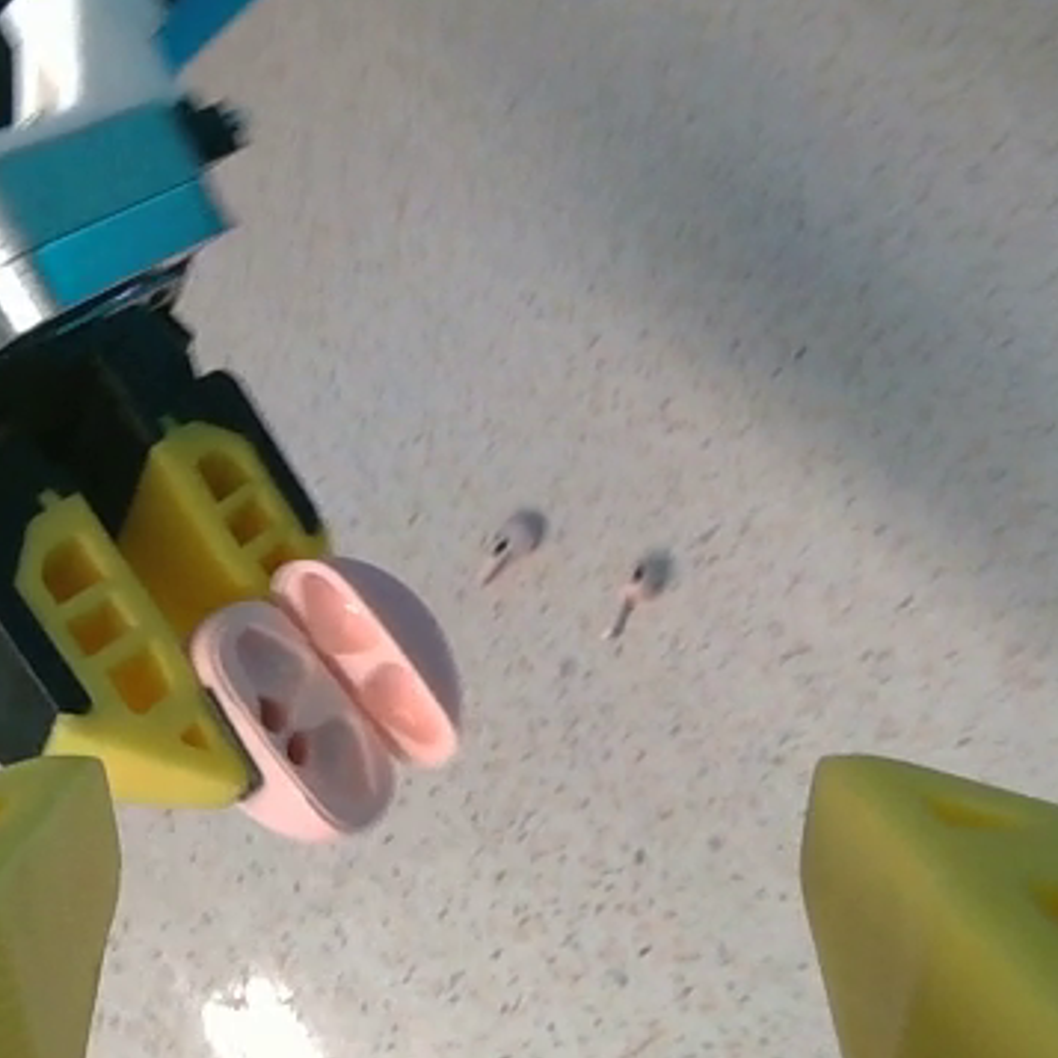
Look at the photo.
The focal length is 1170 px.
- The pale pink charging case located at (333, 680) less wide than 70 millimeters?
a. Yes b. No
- a
